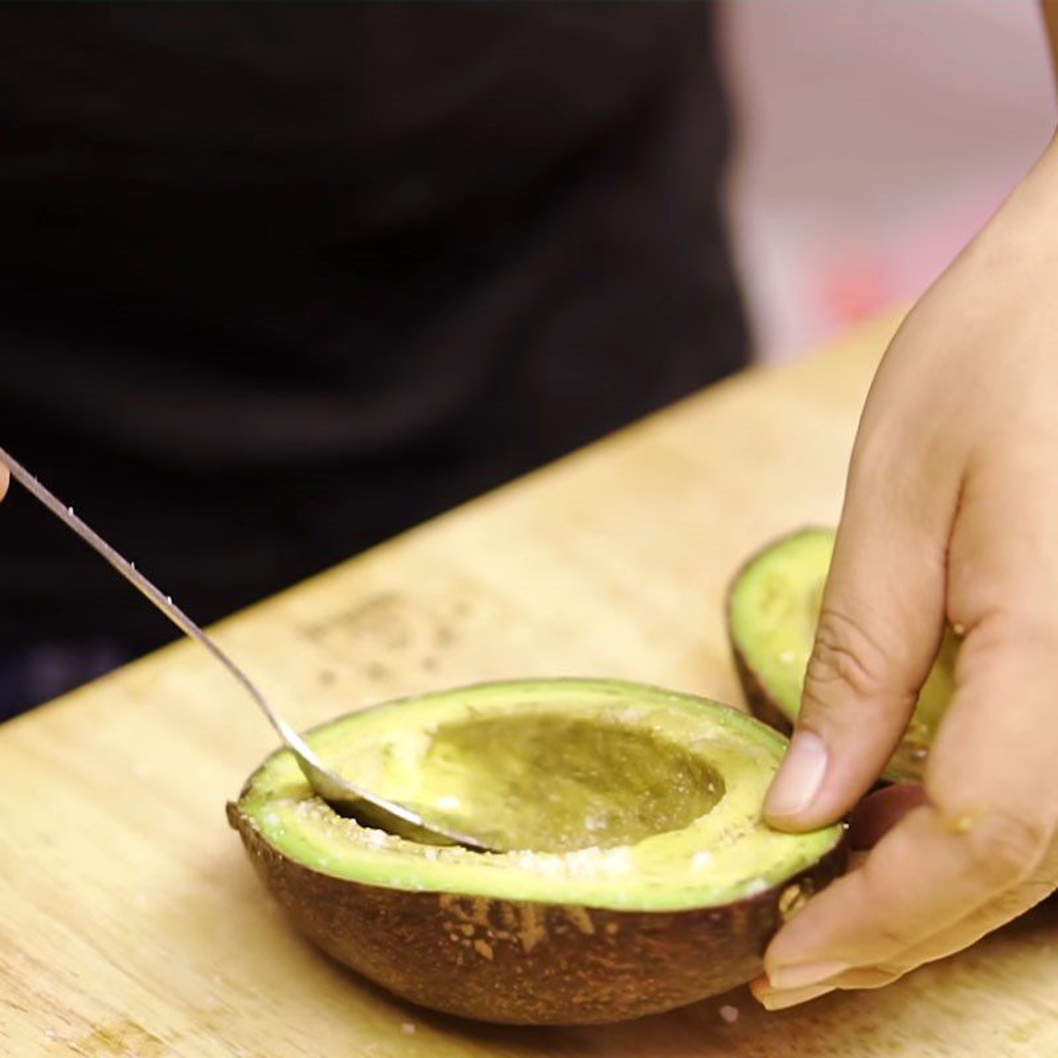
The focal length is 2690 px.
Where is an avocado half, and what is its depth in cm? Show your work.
Position in the image: (577, 870)
Edges: (244, 839), (841, 854)
Size in the image = √((841 - 244)² + (854 - 839)²) = 597 px
Physical size ≈ 10.6 cm
Depth = focal length × physical size / size in the image = 2690 × 10.6 / 597 = 47.8 cm
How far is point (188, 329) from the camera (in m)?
0.662
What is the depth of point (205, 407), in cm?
66.8
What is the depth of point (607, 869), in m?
0.467
